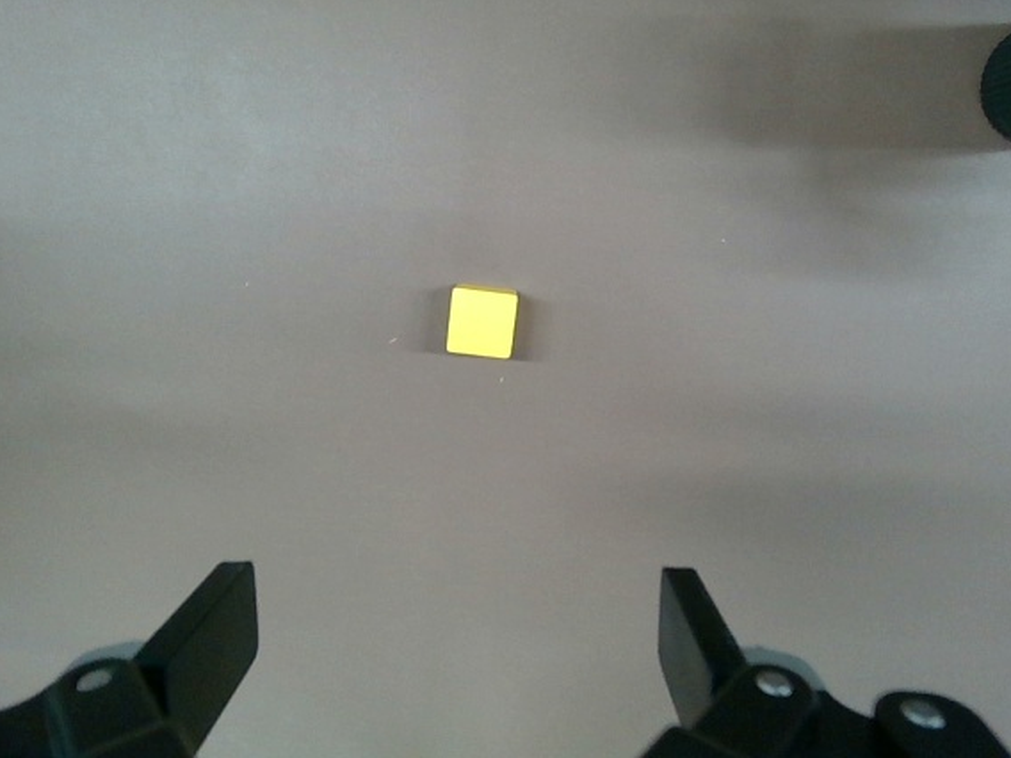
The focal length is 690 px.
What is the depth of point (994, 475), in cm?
58.4
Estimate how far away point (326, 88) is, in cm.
54.8
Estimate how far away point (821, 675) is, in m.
0.61
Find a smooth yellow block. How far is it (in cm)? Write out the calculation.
Position in the image: (483, 312)
Endpoints: (478, 354), (486, 287)
Span in pixels = sqrt((486 - 478)**2 + (354 - 287)**2) = 67 px
Actual span ~ 5.2 cm
Distance = focal length * actual span / span in pixels = 690 * 5.2 / 67 = 53.6 cm
